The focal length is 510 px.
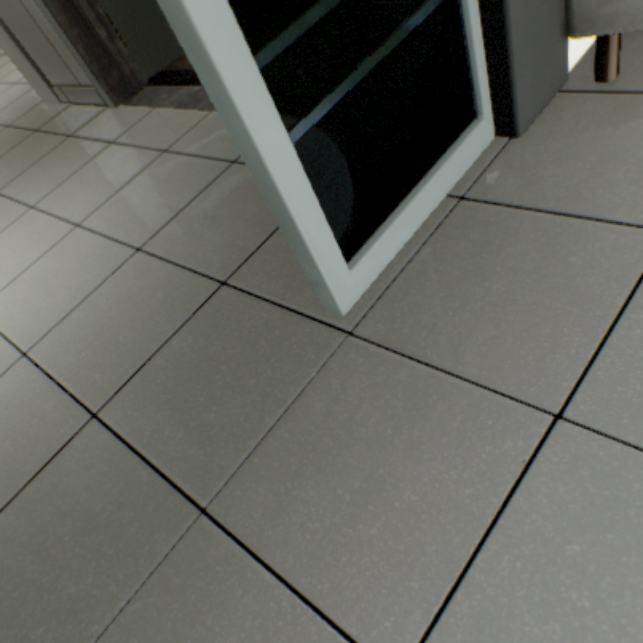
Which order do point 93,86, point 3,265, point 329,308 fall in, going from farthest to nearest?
point 93,86, point 3,265, point 329,308

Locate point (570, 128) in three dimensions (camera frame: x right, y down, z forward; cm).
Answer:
(67, -51, 140)

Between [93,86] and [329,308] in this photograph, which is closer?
[329,308]

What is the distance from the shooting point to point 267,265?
150 centimetres

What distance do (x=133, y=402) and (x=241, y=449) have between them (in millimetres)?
393

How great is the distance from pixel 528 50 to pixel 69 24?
2.43 m

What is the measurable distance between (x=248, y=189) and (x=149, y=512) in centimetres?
117

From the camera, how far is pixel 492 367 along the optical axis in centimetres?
98

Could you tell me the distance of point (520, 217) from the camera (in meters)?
1.24

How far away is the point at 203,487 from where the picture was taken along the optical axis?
1.06 meters

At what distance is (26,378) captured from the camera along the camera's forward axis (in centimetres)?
158

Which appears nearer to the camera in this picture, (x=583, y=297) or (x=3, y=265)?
(x=583, y=297)

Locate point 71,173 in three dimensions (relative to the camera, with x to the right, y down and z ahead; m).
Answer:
(-1.20, -0.70, 2.62)

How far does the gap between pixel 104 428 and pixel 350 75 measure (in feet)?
3.27

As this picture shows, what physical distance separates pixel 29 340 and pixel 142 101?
1753 millimetres

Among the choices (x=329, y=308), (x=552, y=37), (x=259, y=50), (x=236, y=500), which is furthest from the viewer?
(x=552, y=37)

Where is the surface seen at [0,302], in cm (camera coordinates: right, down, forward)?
(-118, -6, 198)

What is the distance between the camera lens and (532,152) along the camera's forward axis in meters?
1.39

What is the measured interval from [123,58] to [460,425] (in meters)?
2.92

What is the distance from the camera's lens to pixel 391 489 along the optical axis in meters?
0.89

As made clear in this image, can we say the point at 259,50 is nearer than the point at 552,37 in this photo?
Yes

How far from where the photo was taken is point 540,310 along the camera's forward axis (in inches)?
40.6

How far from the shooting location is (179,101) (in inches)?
107
